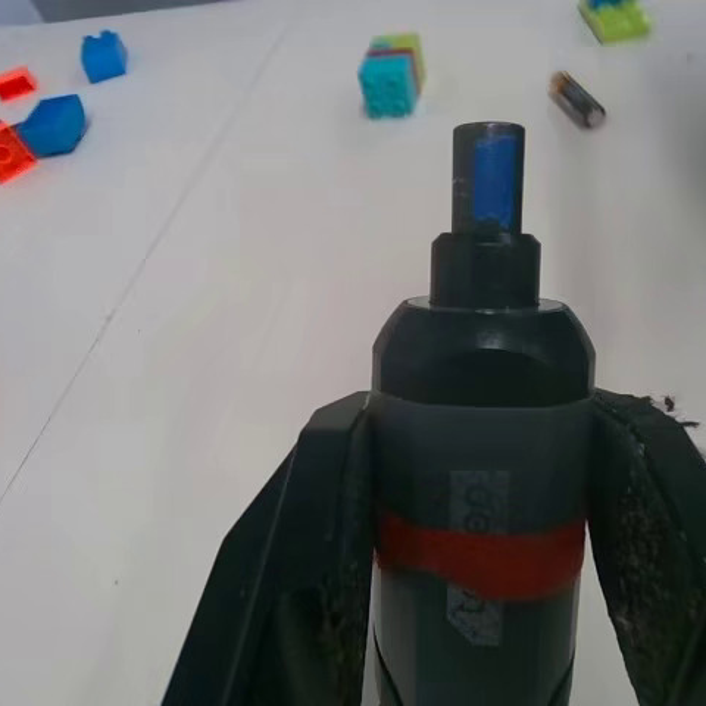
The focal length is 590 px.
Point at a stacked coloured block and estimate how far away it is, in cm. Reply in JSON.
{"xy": [391, 75], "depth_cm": 35.7}
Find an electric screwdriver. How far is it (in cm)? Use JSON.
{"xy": [484, 441], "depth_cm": 7.6}
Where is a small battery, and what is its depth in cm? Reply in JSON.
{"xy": [577, 100], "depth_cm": 34.3}
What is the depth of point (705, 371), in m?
0.23
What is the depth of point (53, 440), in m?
0.26
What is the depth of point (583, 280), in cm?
26.9
